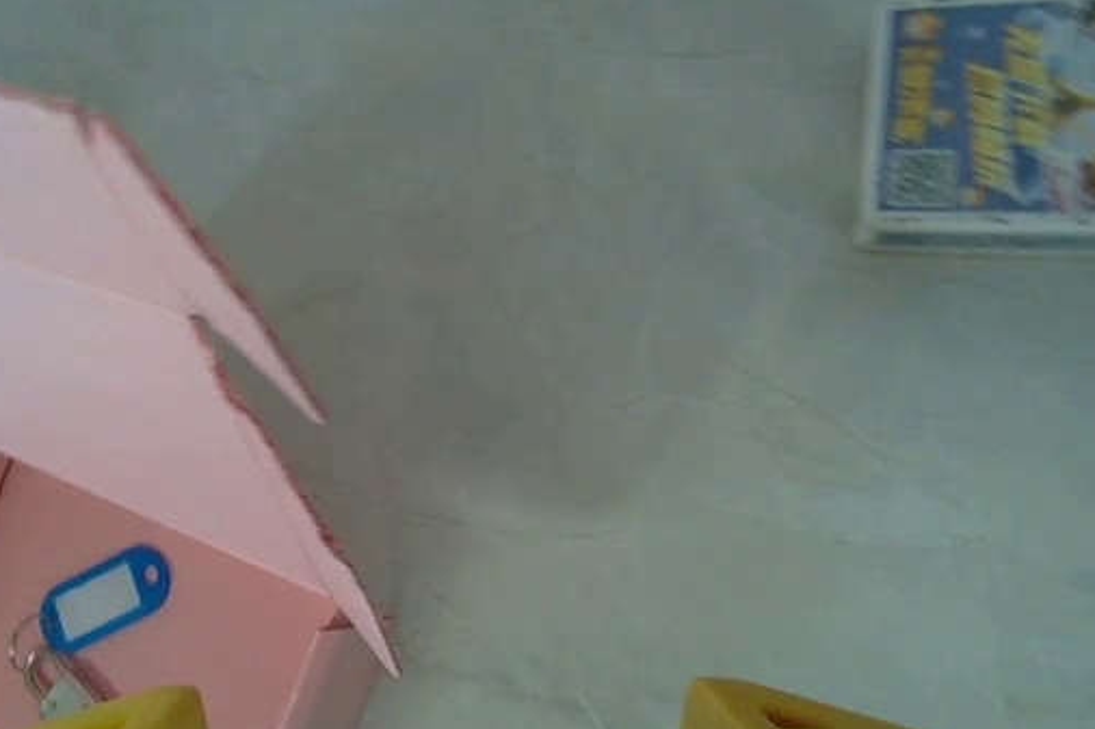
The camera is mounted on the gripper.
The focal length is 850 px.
**How wide must the gripper open to fit around the blue plastic key tag at (122, 591) in inches? Format: JSON**
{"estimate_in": 0.8}

**how far away is the blue plastic key tag at (122, 591) from the padlock at (55, 680)
I need it in inches. Format: JSON**
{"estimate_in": 1.5}

**Quick one: depth of the padlock at (55, 680) in inches? Format: JSON**
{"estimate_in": 10.7}

